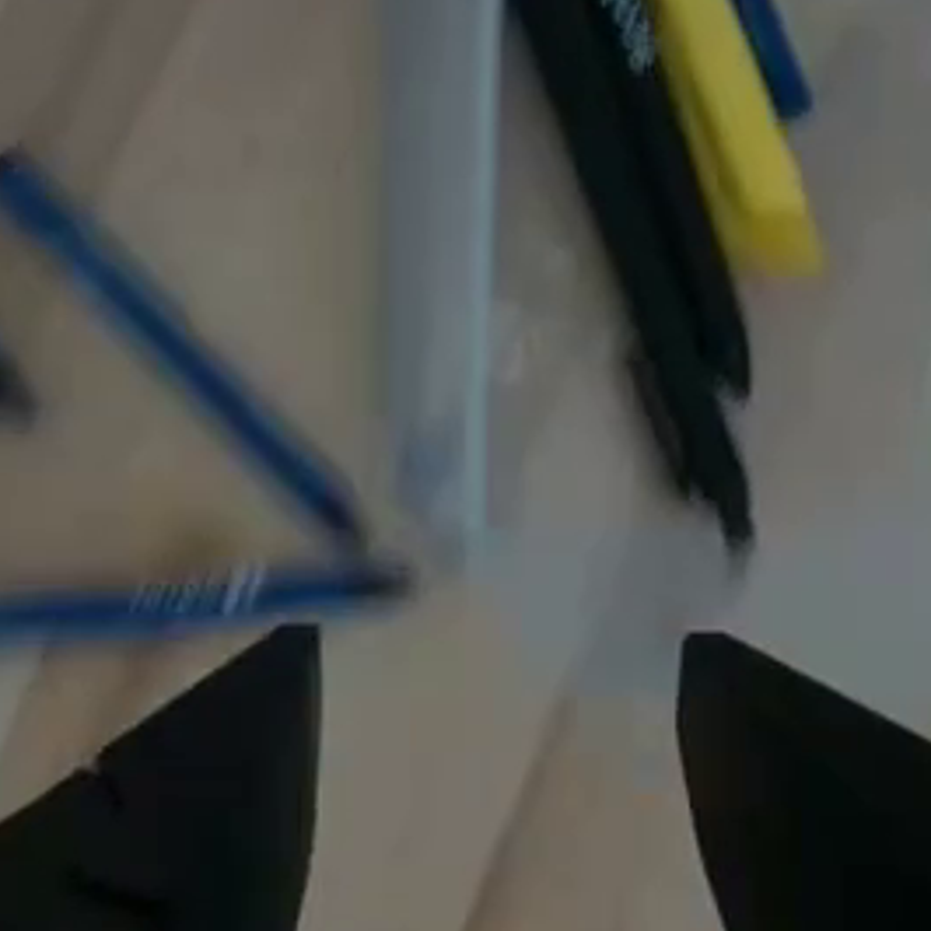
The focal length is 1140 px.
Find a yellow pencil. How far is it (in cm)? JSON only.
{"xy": [712, 68], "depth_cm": 20.6}
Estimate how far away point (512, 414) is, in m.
0.22
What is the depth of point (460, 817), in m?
0.22
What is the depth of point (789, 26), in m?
0.23
